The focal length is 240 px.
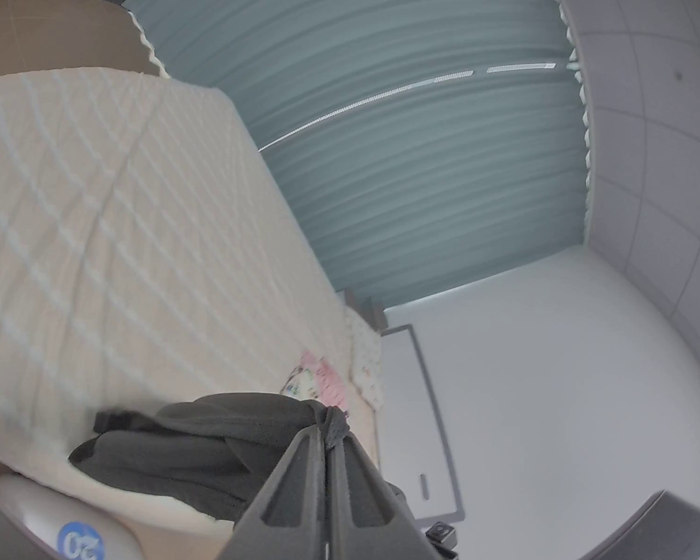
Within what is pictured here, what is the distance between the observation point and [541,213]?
1.839 metres

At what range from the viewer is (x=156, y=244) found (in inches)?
15.16

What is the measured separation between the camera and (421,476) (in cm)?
107.7

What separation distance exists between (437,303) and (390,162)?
4.097 ft

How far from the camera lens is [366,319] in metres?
2.174

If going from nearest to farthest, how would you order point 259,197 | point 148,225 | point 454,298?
point 148,225, point 259,197, point 454,298

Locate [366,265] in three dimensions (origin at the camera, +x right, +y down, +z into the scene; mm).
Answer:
(139, -126, 2075)

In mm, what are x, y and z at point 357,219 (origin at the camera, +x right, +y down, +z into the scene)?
(63, -459, 1835)

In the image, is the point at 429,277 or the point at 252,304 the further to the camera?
the point at 429,277

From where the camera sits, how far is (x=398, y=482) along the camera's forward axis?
1091 mm

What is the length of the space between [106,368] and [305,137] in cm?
164.8

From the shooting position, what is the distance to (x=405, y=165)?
162.3 centimetres

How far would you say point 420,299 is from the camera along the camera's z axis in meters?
2.250

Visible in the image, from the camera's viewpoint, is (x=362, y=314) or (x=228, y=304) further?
(x=362, y=314)

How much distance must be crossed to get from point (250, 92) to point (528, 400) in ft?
8.451

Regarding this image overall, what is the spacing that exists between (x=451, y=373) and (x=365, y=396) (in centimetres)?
63.2

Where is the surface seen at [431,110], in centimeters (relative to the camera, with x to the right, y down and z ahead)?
(55.5, -112.2, 141.7)

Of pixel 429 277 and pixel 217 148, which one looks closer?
pixel 217 148

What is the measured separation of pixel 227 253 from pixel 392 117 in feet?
4.659

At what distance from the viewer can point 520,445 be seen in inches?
40.26

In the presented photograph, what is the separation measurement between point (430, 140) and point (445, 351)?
1496mm

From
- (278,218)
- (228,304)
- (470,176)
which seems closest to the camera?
(228,304)

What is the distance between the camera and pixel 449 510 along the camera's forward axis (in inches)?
34.69
